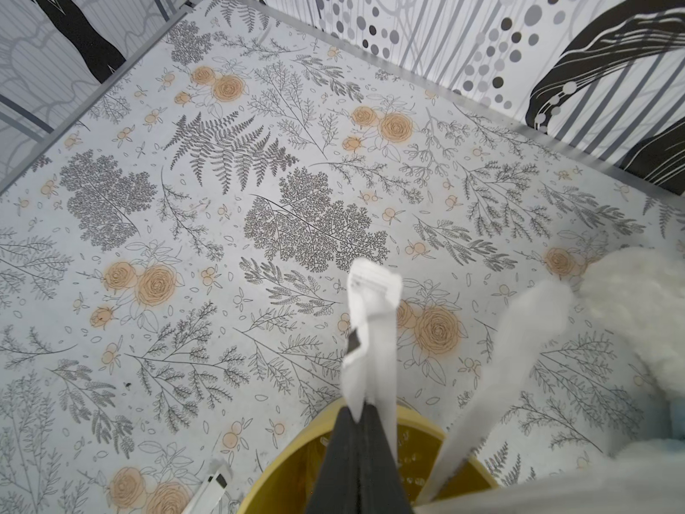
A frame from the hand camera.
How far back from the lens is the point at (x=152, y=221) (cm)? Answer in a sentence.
The point at (x=152, y=221) sits 31.9 cm from the camera.
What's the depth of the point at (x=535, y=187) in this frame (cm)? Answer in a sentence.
The range from the camera to the point at (x=535, y=187) is 30.3 cm.
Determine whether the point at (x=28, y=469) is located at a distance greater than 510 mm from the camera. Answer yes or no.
No
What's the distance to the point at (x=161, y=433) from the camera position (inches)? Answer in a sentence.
The estimated depth of the point at (x=161, y=433) from the camera is 10.1 in.
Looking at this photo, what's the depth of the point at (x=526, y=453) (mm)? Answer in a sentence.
Seen from the camera, the point at (x=526, y=453) lies at a depth of 233 mm.
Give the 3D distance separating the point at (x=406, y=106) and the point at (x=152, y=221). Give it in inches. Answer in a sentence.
From the point at (x=406, y=106) to the point at (x=152, y=221) it is 12.3 in.
